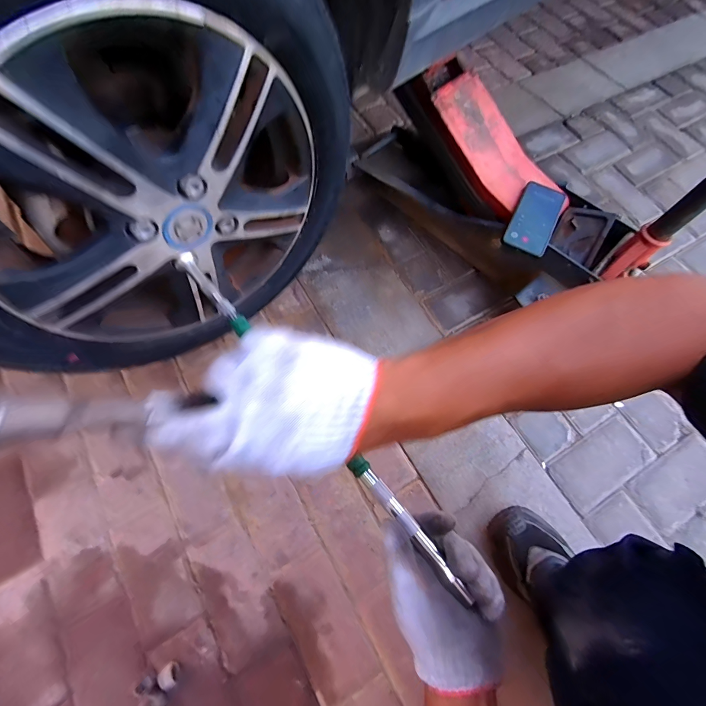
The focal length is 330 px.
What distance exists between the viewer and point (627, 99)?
0.984 meters

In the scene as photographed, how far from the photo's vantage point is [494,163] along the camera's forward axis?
0.639m

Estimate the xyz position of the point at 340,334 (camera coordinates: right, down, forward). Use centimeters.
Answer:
(-2.6, -3.9, 68.9)

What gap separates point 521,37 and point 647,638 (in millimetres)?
1529

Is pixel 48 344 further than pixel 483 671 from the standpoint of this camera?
Yes

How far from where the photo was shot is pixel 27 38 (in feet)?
0.715

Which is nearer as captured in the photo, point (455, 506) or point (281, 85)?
point (281, 85)

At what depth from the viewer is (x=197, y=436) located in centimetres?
20.6

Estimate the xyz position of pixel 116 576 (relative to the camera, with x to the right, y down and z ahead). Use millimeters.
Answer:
(-377, 356, 531)

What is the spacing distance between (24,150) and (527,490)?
76.7 cm

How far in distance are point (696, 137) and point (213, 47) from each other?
54.16 inches

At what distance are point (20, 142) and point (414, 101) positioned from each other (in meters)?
0.606

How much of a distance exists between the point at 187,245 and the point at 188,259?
19mm

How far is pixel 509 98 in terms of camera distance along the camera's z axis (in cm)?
99.4

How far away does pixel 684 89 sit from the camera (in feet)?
3.408

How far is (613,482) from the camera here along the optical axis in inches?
23.71

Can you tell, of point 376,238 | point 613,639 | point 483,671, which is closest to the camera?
point 613,639

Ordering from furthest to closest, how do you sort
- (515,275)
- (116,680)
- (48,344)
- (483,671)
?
(515,275) → (116,680) → (48,344) → (483,671)

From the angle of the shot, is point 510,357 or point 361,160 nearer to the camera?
point 510,357

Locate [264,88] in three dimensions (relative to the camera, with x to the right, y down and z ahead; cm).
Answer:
(-9.0, -26.9, 34.0)

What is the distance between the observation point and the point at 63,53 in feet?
0.787

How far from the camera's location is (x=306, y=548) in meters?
0.553

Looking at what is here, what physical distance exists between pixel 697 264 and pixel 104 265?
121.8 cm
